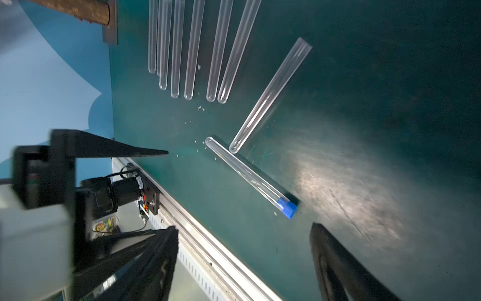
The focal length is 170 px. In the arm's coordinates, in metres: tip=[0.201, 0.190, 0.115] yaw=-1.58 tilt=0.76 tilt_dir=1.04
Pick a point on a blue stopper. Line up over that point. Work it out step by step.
Blue stopper: at (289, 207)
Spot straight below the gripper: (307, 182)
Gap right in the image ≈ -0.017 m
Gap up in the image ≈ -0.031 m
Image right, in the arm's axes = (cos(yaw), sin(yaw)) = (cos(-1.58), sin(-1.58)) = (-0.009, -1.000)
Image up, in the arm's axes = (-sin(yaw), cos(yaw)) = (1.000, -0.009)
Move = gap right * image right + gap up * image up = -0.017 * (-0.009, -1.000) + (-0.031) * (1.000, -0.009) = (-0.031, 0.017) m
Target = tip + move = (0.201, 0.190) + (-0.031, 0.017) = (0.170, 0.207) m
Distance to move = sqrt((-0.031)^2 + 0.017^2) = 0.035 m
Lined up before the move (within 0.02 m)? 0.035 >= 0.02, so no
